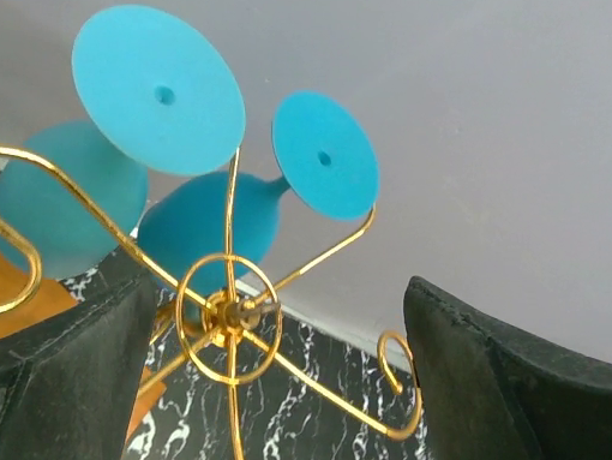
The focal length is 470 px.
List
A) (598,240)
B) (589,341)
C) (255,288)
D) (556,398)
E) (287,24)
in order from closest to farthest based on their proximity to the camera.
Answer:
(556,398) < (287,24) < (598,240) < (255,288) < (589,341)

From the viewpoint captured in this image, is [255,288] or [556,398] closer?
[556,398]

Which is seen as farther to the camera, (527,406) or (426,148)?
(426,148)

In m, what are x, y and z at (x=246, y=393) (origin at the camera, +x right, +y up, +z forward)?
(-0.072, -0.198, 0.568)

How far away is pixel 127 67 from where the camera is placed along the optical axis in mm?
178

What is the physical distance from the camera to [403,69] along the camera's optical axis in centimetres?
34.1

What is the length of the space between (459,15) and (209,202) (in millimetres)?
199

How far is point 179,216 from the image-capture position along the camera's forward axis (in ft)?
0.99

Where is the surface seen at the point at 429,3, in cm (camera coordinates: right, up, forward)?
(7.7, 14.3, 29.8)

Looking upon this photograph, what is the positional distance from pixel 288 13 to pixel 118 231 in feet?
0.68

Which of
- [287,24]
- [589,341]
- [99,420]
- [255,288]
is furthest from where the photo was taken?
[589,341]

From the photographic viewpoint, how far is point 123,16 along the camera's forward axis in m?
0.18

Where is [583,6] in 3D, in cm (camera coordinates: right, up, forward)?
(16.9, 13.6, 29.1)

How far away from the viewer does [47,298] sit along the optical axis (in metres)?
0.43

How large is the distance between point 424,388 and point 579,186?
37.6 centimetres

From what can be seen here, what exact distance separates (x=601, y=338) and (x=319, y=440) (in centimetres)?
41.9

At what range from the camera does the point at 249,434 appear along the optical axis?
0.55m

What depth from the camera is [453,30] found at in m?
0.31

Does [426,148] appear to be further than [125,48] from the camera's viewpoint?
Yes

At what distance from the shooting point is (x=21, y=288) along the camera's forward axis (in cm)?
41.3

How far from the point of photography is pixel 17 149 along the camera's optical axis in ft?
0.49

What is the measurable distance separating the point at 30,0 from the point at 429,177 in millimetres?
349

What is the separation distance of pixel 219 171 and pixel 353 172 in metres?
0.10
